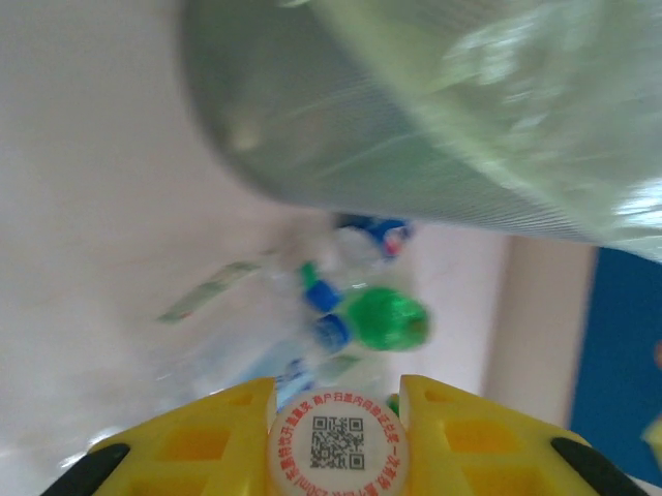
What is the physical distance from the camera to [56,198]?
0.23 m

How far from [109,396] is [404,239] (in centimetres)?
26.7

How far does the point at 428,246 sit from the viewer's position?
53.0cm

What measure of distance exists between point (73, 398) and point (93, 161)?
14.1cm

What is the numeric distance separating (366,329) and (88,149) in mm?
261

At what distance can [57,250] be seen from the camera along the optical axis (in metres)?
0.23

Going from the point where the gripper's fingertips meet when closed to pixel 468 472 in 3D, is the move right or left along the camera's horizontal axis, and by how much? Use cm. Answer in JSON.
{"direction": "right", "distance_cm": 1.8}

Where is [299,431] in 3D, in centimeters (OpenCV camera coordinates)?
(-0.6, 3.6, 8.0)

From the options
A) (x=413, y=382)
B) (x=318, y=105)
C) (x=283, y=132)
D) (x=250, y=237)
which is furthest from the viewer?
(x=250, y=237)

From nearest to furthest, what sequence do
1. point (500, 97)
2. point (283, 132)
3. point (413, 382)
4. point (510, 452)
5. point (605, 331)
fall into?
point (510, 452), point (413, 382), point (500, 97), point (283, 132), point (605, 331)

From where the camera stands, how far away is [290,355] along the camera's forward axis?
0.30m

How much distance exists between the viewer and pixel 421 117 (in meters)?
0.15

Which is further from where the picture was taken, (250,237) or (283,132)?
(250,237)

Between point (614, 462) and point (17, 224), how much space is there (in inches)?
31.57

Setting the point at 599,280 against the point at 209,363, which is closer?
the point at 209,363

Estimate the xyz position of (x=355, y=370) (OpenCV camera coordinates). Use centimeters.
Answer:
(2.2, 11.3, 37.2)

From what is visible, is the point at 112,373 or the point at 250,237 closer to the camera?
the point at 112,373

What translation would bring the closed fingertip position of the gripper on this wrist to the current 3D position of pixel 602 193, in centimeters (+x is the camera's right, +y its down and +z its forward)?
(7.5, -5.0, 2.0)

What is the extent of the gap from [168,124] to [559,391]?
72.3 cm

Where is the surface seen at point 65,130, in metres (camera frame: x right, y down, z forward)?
(-0.149, -0.065, 0.225)

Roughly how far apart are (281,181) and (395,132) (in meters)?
0.12

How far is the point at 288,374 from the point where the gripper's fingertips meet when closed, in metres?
0.21

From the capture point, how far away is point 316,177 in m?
0.24

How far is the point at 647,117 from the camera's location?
0.09 meters

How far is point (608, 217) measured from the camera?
4.65 inches

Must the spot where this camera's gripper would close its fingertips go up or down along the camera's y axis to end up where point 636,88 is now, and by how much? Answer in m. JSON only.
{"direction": "up", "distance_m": 0.071}

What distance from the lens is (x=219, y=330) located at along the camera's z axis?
24.5cm
